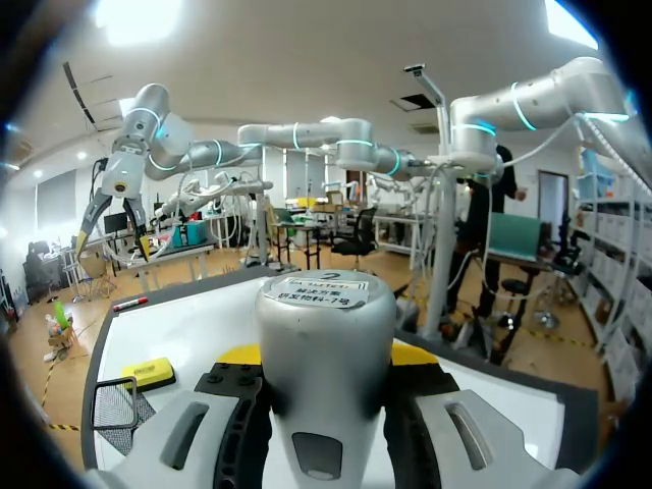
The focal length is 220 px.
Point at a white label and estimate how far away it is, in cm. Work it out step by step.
Pixel: (340, 294)
Endpoints: (270, 290), (368, 295)
Apparent size = √((368 - 270)² + (295 - 290)²) = 98 px
Real size ≈ 3.4 cm
Distance = focal length · real size / apparent size = 220 · 3.4 / 98 = 7.6 cm
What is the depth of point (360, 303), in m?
0.066
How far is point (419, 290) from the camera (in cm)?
235.0
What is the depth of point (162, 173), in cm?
39.6
